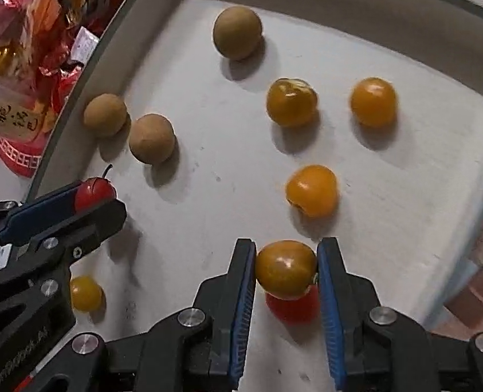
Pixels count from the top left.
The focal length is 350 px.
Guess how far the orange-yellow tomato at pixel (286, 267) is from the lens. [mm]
I'd say 112 mm.

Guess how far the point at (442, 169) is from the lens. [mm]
I'd say 134 mm.

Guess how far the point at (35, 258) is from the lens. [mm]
I'd say 120 mm.

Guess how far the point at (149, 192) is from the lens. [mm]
I'd say 189 mm.

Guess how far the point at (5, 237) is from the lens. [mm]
I'd say 142 mm.

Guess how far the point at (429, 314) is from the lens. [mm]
I'd say 106 mm.

